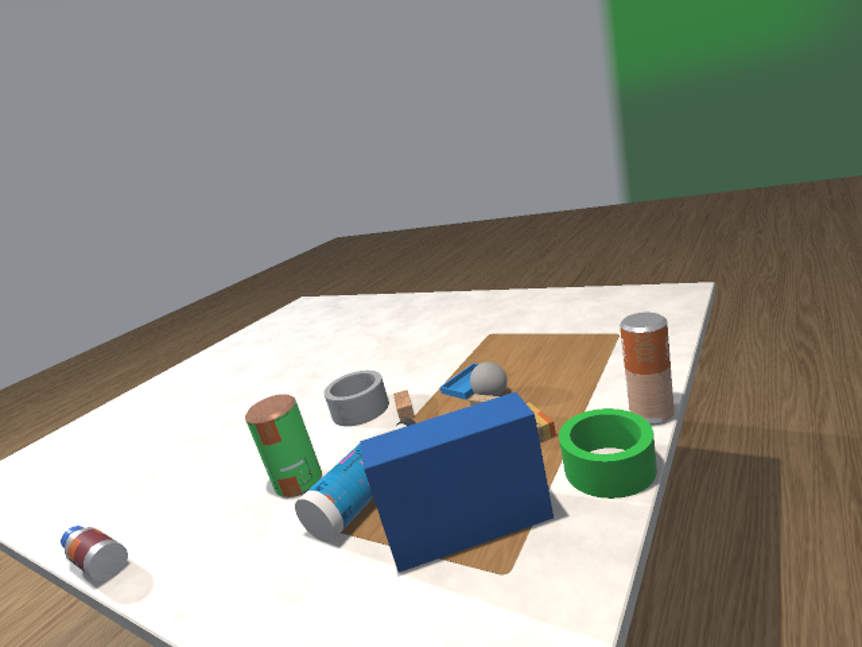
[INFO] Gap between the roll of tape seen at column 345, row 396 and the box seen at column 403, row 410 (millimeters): 15
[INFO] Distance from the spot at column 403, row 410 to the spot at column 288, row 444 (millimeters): 194
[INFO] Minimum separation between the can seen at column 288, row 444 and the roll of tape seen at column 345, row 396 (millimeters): 100
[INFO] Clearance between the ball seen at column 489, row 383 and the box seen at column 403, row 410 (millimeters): 94
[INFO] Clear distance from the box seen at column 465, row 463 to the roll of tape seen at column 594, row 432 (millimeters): 39
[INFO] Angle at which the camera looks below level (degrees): 20
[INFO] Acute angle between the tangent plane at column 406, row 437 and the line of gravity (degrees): 90
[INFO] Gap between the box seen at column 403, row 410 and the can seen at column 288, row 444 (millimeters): 139
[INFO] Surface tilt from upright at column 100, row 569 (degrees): 0
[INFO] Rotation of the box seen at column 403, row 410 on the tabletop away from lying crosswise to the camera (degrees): 81
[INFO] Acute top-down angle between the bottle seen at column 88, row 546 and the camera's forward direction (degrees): 50
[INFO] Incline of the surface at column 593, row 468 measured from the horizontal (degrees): 90
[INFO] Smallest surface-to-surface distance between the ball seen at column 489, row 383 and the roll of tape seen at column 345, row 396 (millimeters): 144
